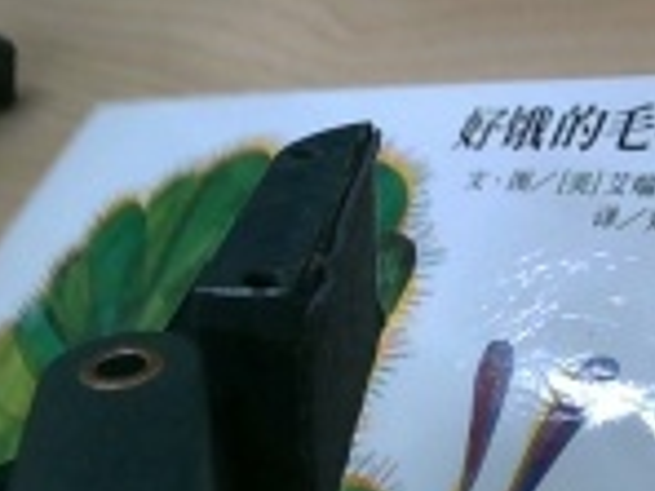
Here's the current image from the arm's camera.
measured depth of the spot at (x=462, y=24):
21.2cm.
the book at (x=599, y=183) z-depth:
15.0cm.
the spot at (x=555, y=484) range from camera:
12.8cm.
